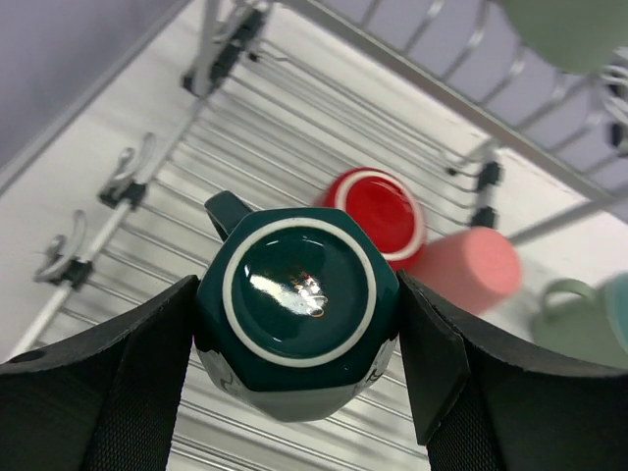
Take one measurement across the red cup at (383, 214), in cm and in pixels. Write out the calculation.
Real size ≈ 8.0 cm
Edges: (338, 176), (423, 247)
Apparent size = sqrt((423 - 338)^2 + (247 - 176)^2) = 111 px
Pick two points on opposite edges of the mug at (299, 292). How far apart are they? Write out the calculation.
Real size ≈ 7.1 cm
Edges: (287, 421), (307, 208)
Apparent size = sqrt((307 - 287)^2 + (421 - 208)^2) = 214 px
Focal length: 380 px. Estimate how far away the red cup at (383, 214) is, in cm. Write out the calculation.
Depth = focal length * real size / apparent size = 380 * 8.0 / 111 = 27.4 cm
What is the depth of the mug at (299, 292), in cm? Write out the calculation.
Depth = focal length * real size / apparent size = 380 * 7.1 / 214 = 12.6 cm
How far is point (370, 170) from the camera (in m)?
0.285
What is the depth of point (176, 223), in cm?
35.0
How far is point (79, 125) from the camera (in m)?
0.353
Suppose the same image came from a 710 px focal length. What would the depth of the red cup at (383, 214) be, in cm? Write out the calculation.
Depth = focal length * real size / apparent size = 710 * 8.0 / 111 = 51.2 cm
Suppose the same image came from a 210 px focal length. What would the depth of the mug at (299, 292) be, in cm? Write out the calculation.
Depth = focal length * real size / apparent size = 210 * 7.1 / 214 = 7.0 cm
